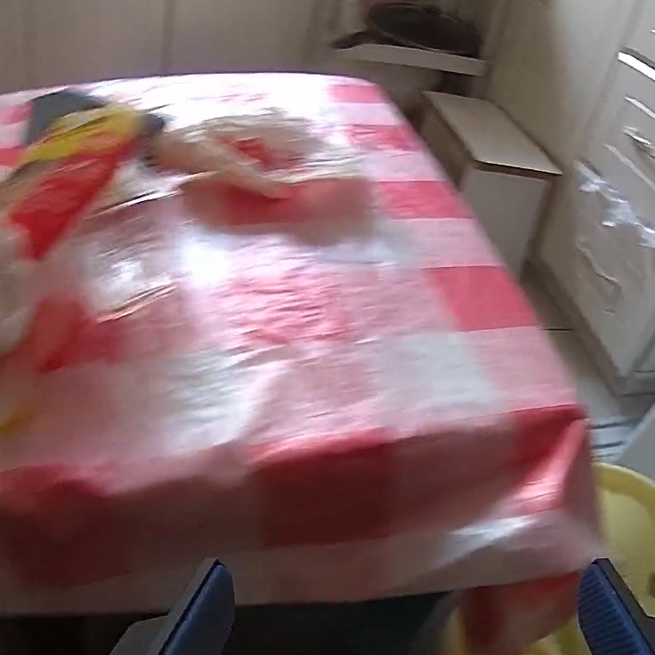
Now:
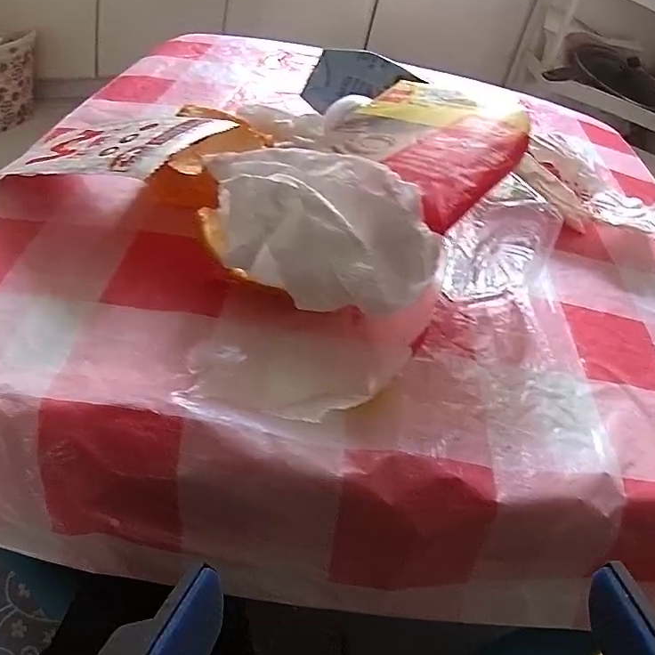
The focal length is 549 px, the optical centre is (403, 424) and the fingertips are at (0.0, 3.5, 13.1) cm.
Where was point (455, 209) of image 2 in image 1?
[47, 237]
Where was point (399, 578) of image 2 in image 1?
[72, 577]
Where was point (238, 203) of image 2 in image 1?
out of view
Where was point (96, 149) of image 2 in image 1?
out of view
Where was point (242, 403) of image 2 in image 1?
out of view
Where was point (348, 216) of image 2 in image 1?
out of view
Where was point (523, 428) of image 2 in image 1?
[148, 417]
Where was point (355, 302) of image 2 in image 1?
out of view
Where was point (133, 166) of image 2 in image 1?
out of view
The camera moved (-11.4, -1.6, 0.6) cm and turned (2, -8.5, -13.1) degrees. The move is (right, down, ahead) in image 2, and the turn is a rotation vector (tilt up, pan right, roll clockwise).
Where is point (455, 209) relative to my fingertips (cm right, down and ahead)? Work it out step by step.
Same point in image 1: (47, 237)
Lens distortion: too large to triangulate
Estimated depth ≈ 19.5 cm
Right of the camera ≈ 2.0 cm
Down from the camera ≈ -8.1 cm
From the fingertips = (right, down, depth) - fingertips = (2.0, -8.1, 19.5) - (0.0, 3.5, 13.1) = (2.0, -11.6, 6.4) cm
Between the fingers? no
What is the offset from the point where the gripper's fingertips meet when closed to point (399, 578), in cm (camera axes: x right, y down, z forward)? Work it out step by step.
Same point in image 1: (72, 577)
Lens distortion: too large to triangulate
Estimated depth ≈ 19.5 cm
Right of the camera = (x - centre x) * depth / focal length = (399 - 403) * 19.5 / 549 = -0.1 cm
Down from the camera = (y - centre y) * depth / focal length = (578 - 424) * 19.5 / 549 = 5.5 cm
From the fingertips = (right, down, depth) - fingertips = (-0.1, 5.5, 19.5) - (0.0, 3.5, 13.1) = (-0.1, 2.0, 6.4) cm
Between the fingers? no
